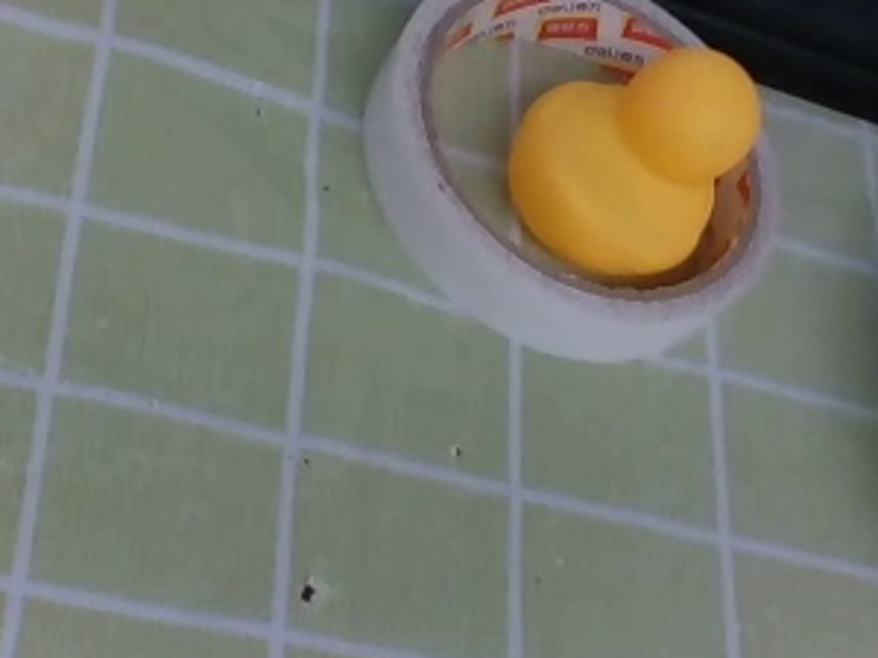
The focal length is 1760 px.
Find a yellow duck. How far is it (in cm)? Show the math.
Location: (616, 165)
Edges: (515, 209), (755, 135)
Span in the image = √((755 - 515)² + (209 - 135)²) = 251 px
Real span ≈ 5.5 cm
Distance from the camera = focal length · real span / span in the image = 1760 · 5.5 / 251 = 38.6 cm
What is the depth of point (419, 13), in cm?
40.8
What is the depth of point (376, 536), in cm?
35.8
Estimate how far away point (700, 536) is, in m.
0.388
